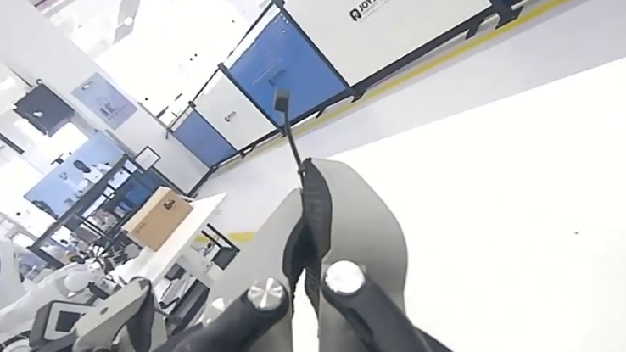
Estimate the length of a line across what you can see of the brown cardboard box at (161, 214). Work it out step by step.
True span ≈ 27.1 cm
Edges: (138, 241), (179, 195)
Span in the image = √((179 - 138)² + (241 - 195)²) = 62 px
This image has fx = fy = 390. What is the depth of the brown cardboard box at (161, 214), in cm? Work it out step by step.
Depth = focal length × true span / span in the image = 390 × 27.1 / 62 = 170.5 cm
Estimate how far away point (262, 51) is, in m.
3.24
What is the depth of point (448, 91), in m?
2.01
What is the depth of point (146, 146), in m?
4.50
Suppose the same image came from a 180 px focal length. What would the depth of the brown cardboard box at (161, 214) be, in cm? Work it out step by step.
Depth = focal length × true span / span in the image = 180 × 27.1 / 62 = 78.7 cm
